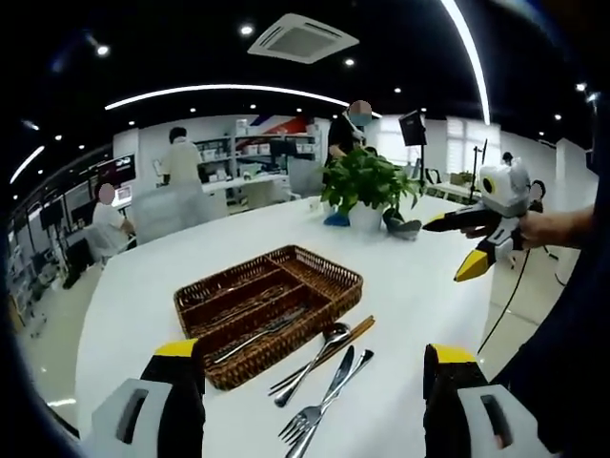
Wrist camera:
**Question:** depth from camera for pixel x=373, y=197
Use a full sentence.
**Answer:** The z-distance from the camera to pixel x=373, y=197 is 66.6 cm.

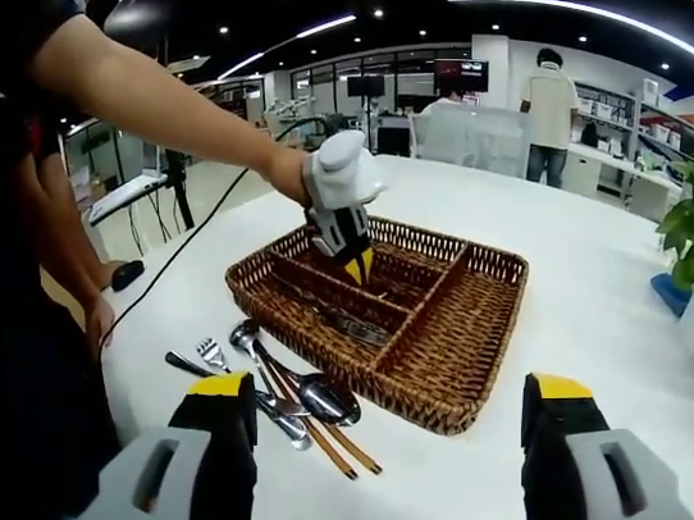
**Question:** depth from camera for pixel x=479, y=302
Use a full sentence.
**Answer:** The z-distance from the camera to pixel x=479, y=302 is 32.5 cm.

